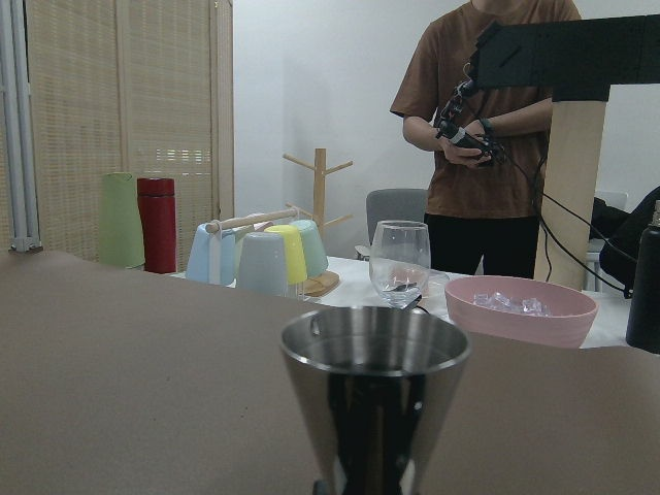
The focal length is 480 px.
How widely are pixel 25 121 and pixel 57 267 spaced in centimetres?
23.7

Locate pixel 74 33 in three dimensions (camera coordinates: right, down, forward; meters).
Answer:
(-0.708, -0.600, 1.322)

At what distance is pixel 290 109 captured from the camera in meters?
2.62

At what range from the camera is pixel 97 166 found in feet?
4.80

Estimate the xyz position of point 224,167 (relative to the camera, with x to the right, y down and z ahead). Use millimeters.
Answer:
(-449, -350, 2029)

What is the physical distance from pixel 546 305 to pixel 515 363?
13.11 inches

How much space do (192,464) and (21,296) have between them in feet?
1.31

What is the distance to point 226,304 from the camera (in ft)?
1.79

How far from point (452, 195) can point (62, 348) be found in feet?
4.04

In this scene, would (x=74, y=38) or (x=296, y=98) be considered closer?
(x=74, y=38)

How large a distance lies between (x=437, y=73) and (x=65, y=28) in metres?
1.05

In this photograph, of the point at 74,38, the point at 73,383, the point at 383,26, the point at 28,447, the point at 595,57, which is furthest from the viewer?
the point at 383,26

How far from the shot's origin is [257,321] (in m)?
0.50

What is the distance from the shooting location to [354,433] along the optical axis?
0.434 feet

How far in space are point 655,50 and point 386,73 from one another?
165.1cm

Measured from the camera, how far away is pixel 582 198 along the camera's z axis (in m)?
0.95

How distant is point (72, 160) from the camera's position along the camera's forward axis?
1.37m

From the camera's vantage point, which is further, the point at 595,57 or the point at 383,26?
the point at 383,26

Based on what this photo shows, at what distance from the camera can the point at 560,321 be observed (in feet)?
1.85

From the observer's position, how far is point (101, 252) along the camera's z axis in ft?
2.52

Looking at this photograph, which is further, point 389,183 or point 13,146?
point 389,183

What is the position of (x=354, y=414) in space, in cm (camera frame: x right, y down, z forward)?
(0.6, 4.4, 13.0)

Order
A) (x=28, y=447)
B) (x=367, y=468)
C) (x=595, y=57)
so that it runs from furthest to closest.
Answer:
(x=595, y=57), (x=28, y=447), (x=367, y=468)
